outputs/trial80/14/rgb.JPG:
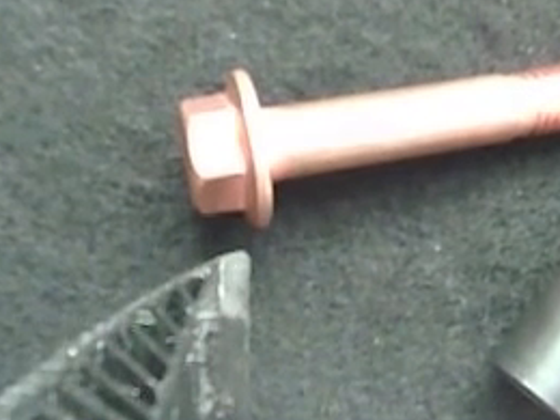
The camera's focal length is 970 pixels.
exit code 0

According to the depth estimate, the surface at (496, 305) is 16.5 cm from the camera.
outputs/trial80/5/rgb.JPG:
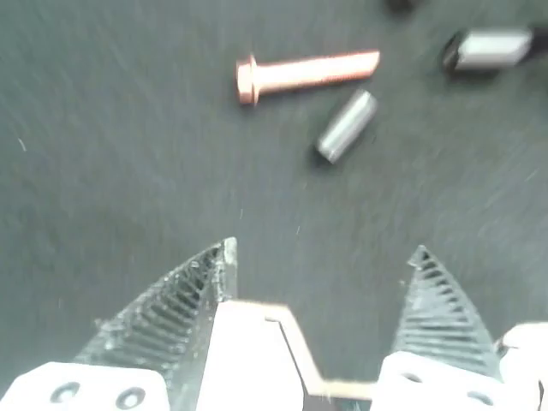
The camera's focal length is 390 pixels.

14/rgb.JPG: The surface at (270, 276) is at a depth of 16.5 cm.
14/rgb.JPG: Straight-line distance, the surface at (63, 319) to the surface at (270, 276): 3.5 cm.
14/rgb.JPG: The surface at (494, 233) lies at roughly 16.7 cm from the camera.
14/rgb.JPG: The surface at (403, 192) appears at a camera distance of 16.8 cm.
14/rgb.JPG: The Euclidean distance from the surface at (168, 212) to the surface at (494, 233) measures 5.6 cm.
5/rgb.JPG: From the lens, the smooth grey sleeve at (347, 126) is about 21.0 cm away.
